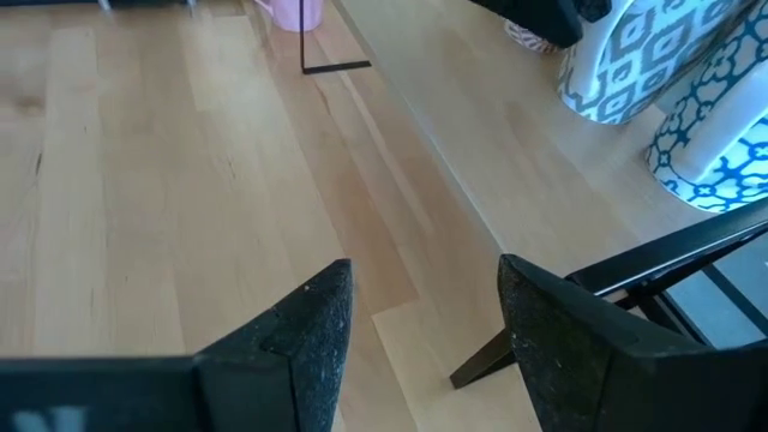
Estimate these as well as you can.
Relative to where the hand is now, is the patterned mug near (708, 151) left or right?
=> right
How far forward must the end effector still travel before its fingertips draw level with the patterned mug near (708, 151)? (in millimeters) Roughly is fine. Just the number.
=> 115
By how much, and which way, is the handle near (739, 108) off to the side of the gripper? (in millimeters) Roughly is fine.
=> right 165
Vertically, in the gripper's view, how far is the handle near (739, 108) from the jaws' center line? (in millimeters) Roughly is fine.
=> up 38
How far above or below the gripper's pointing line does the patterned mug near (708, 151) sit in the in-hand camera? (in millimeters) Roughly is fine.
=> up 14
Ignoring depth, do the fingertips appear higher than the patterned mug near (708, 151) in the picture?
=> no
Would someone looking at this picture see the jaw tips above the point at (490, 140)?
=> no
